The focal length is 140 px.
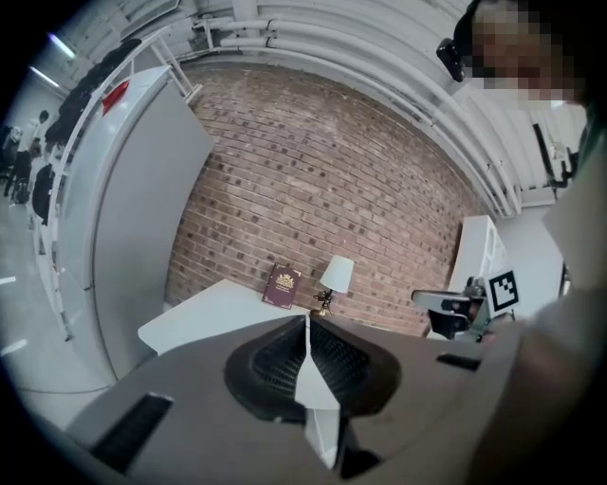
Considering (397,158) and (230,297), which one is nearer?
(230,297)

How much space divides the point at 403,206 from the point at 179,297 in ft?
5.621

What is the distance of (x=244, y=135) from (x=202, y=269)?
2.982 feet

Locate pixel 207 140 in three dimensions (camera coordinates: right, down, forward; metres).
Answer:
(-0.554, -0.586, 0.615)

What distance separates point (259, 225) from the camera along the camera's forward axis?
809 mm

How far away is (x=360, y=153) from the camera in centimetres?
85.8

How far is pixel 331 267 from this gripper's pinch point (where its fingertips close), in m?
0.651

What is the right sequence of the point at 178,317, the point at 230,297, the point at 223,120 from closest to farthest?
the point at 178,317 < the point at 230,297 < the point at 223,120

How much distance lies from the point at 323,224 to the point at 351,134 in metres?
0.696

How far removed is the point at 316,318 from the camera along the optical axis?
0.098 meters

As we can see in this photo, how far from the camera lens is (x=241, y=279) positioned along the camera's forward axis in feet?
2.653

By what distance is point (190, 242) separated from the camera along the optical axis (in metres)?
0.764

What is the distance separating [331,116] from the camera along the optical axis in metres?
0.826

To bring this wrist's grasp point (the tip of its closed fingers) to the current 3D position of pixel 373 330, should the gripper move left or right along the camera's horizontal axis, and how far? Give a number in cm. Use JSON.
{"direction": "right", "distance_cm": 3.4}

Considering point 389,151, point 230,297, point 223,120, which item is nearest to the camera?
point 230,297

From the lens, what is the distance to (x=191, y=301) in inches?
17.90

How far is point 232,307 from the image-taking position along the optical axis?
1.838 ft

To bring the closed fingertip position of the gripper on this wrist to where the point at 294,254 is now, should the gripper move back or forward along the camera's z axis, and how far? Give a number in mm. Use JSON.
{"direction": "forward", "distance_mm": 728}

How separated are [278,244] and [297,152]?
1.963 ft

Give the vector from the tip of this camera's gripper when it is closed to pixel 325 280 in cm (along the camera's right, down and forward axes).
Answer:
(10.2, 14.3, 61.4)

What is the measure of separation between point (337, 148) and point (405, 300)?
1.234 m

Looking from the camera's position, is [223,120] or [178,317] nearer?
[178,317]

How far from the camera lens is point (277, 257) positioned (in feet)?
2.715

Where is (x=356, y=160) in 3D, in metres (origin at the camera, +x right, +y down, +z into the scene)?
(0.347, -0.560, 0.856)

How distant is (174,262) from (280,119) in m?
1.205

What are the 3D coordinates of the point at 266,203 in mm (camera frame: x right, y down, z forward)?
(-227, -237, 808)

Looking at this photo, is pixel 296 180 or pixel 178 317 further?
pixel 296 180
